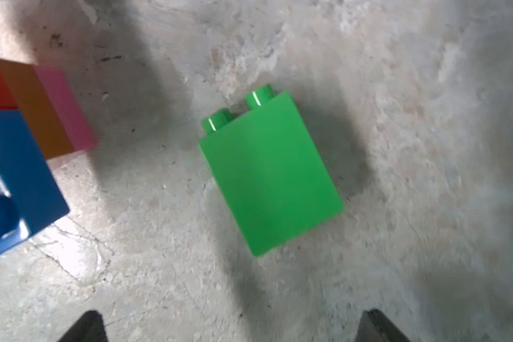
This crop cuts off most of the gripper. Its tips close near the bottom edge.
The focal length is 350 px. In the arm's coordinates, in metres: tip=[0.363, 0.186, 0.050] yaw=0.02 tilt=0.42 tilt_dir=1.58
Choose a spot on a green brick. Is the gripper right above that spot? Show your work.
Green brick: at (271, 172)
Where the gripper would land: (225, 257)
Gap right in the picture: about 0.014 m
Gap up in the picture: about 0.038 m
Picture right, in the arm's axes = (cos(yaw), sin(yaw)) = (cos(0.02), sin(0.02)) = (1.000, 0.020)
Picture up, in the arm's axes = (-sin(yaw), cos(yaw)) = (-0.020, 1.000)
Move = gap right * picture right + gap up * picture up = 0.014 * (1.000, 0.020) + 0.038 * (-0.020, 1.000) = (0.013, 0.038) m
Target = tip + move = (0.363, 0.186) + (0.013, 0.038) = (0.376, 0.224) m
Distance to move = sqrt(0.013^2 + 0.038^2) = 0.040 m
Lined up (within 0.02 m)? 0.040 >= 0.02, so no
